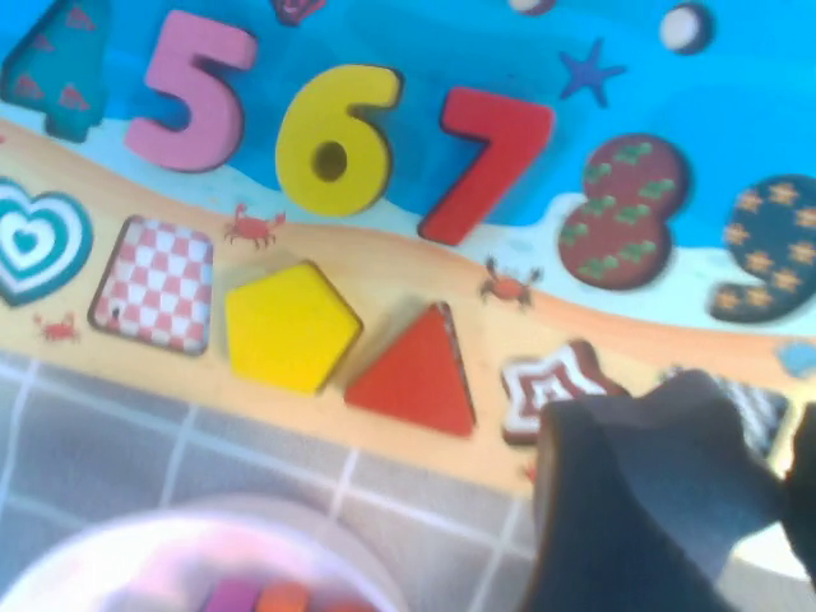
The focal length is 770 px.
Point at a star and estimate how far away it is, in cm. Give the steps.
Location: (584, 73)
Opposite edges: (571, 74), (624, 72)
Size in pixels = √((624 - 571)² + (74 - 72)²) = 53 px
True size ≈ 1.3 cm
Distance = focal length · true size / size in pixels = 770 · 1.3 / 53 = 18.9 cm
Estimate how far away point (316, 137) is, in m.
0.200
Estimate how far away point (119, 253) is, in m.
0.221
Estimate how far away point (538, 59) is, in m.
0.199
